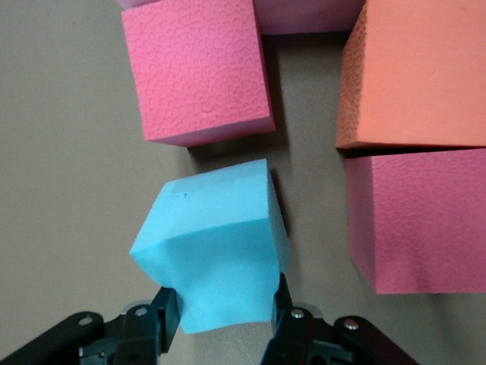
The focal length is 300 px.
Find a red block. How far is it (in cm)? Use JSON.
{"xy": [200, 69], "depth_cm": 13.0}
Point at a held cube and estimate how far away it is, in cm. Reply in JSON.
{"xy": [216, 247], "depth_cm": 12.1}
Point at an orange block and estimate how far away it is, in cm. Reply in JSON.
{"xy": [418, 72], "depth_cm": 11.9}
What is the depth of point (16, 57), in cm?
20.4
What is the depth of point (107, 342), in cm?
10.6
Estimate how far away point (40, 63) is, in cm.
20.3
